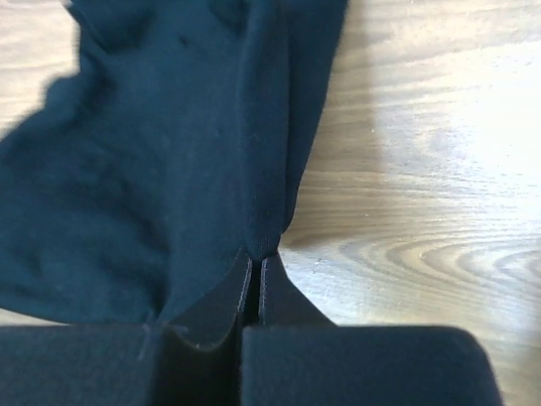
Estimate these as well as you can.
In the real scene, the surface at (530, 97) and the surface at (134, 149) are separated by 26.7cm, point to point.
Looking through the camera, the surface at (339, 77) is about 25.5cm away.
The z-distance from the camera to the surface at (405, 250) is 24.1cm.
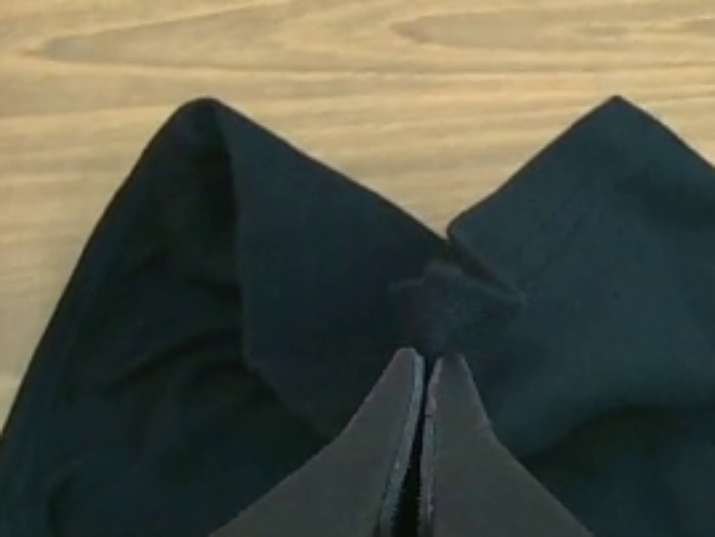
In the real scene, the surface at (413, 200) and the surface at (259, 490) are separated by 10.7cm, point to point.
Looking through the camera, the surface at (259, 490) is about 29.6cm away.
The z-distance from the camera to the surface at (413, 200) is 34.5cm.
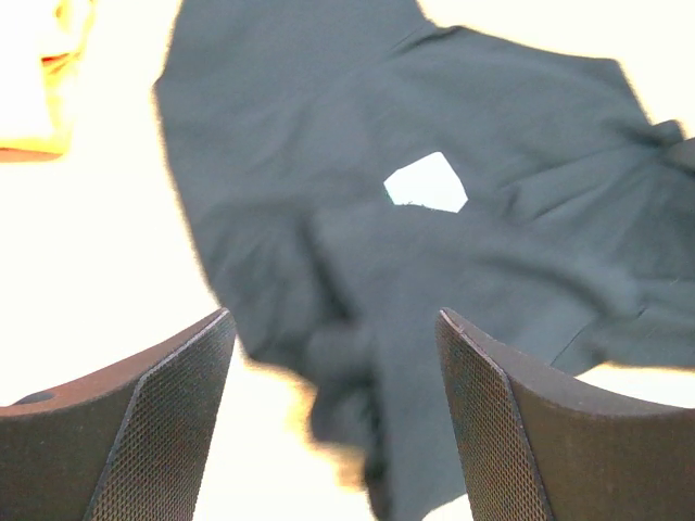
In the real scene, the surface at (185, 43) and the surface at (356, 250) are separated by 18.6cm, point to point.
Looking through the camera, the surface at (268, 332) is about 25.6cm away.
The z-distance from the camera to the surface at (205, 129) is 27.9cm.
